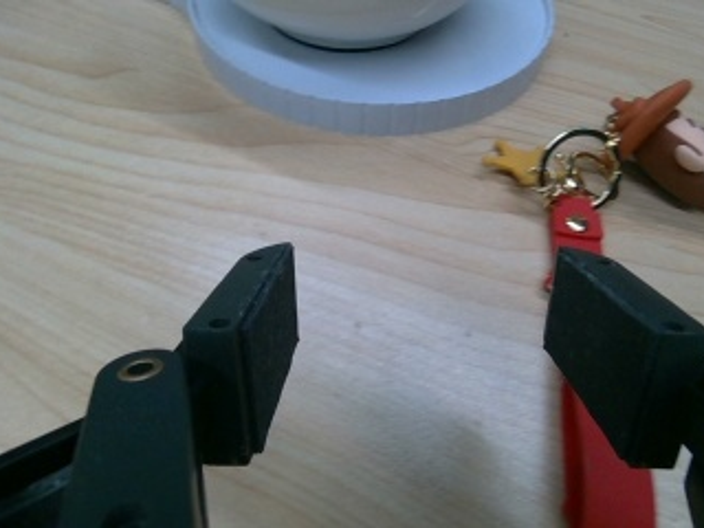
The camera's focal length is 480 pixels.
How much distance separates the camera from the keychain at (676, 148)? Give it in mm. 154 millimetres
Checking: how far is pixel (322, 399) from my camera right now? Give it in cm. 13.2 centimetres
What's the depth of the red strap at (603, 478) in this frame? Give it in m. 0.100 metres
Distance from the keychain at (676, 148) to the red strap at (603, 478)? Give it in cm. 11.5 centimetres
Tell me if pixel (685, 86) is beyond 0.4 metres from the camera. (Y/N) N
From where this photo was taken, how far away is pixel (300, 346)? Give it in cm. 14.1 centimetres
